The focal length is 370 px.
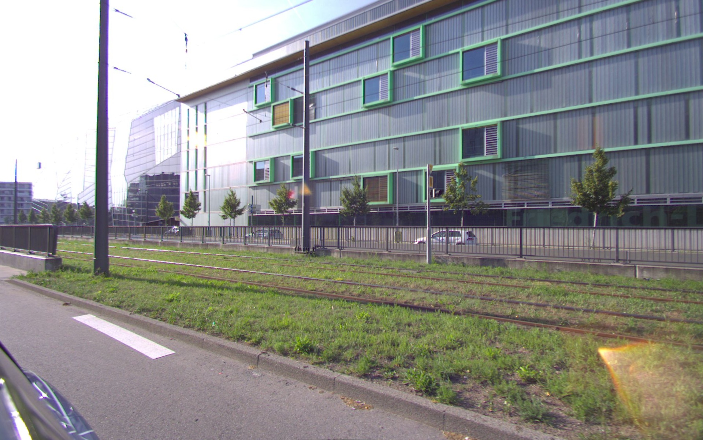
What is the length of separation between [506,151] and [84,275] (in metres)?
32.1

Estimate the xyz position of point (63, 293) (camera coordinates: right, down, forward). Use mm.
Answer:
(-5938, 1538, 7691)

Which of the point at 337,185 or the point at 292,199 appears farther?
the point at 292,199

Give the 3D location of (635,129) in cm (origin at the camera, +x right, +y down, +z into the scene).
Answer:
(2169, -650, 2735)

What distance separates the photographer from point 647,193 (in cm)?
2679

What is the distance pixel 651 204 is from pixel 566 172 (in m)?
5.98

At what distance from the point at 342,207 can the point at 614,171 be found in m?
22.0

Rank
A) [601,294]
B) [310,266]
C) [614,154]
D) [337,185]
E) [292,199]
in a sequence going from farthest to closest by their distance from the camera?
[292,199], [337,185], [614,154], [310,266], [601,294]

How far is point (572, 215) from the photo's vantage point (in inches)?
1165

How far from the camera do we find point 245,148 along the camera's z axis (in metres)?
54.7

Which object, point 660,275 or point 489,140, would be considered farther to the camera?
point 489,140

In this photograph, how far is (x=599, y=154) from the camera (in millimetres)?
24455

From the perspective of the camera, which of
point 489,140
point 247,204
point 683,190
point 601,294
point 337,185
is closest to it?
point 601,294

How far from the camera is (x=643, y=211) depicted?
26893mm

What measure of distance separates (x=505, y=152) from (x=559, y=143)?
417cm

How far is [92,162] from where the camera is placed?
990cm

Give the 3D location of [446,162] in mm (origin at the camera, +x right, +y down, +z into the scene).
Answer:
(9863, -5353, 35962)

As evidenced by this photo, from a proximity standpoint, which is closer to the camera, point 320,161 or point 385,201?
point 385,201

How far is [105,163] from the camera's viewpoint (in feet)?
32.9

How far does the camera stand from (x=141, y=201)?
240 feet

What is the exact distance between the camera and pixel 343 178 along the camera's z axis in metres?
43.1

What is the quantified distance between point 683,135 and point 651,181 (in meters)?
3.51

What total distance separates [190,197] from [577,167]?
48.2 m
